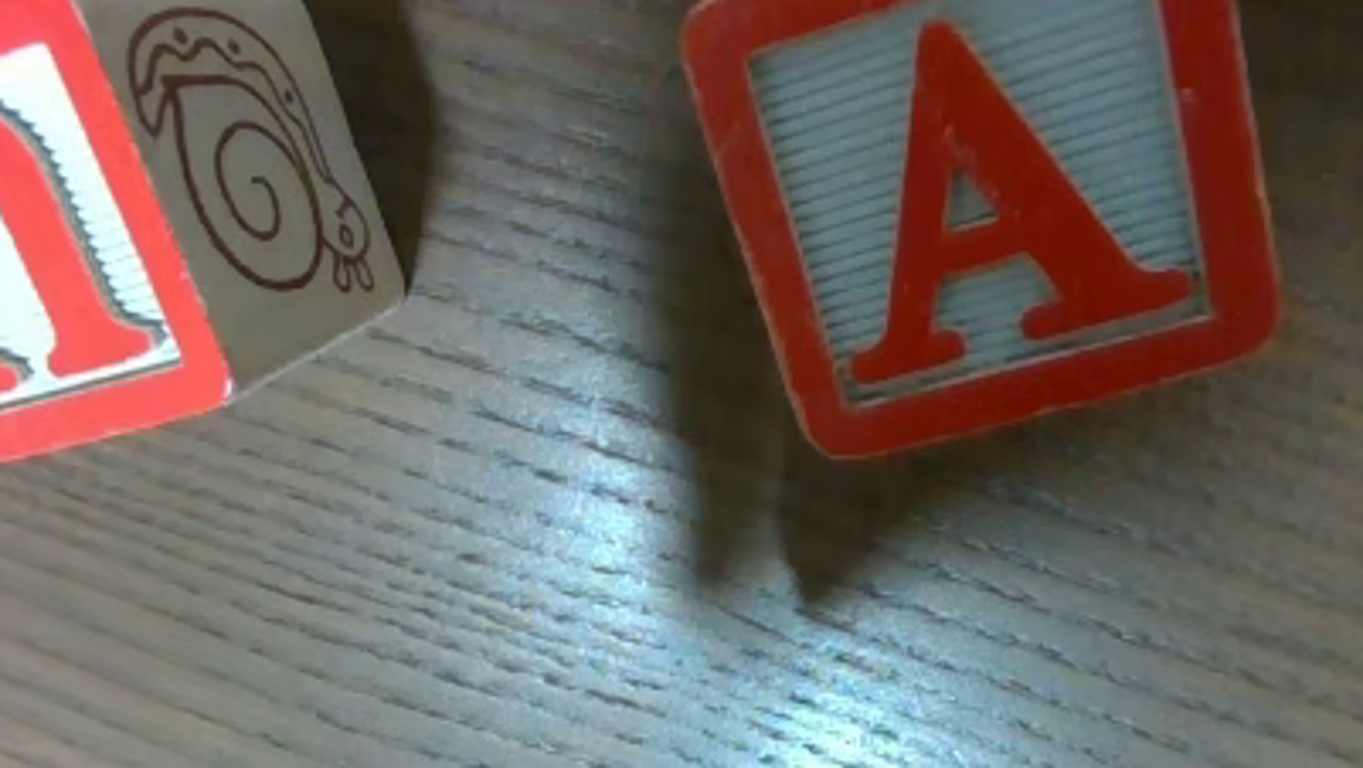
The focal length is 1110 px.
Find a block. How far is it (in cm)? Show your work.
Pixel: (973, 79)
Edges: (739, 229), (1245, 84)
Size in pixels = sqrt((1245 - 739)^2 + (229 - 84)^2) = 526 px
Actual size ≈ 3.0 cm
Distance = focal length * actual size / size in pixels = 1110 * 3.0 / 526 = 6.3 cm
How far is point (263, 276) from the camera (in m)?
0.085
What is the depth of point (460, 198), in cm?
10.2
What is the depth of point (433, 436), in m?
0.113
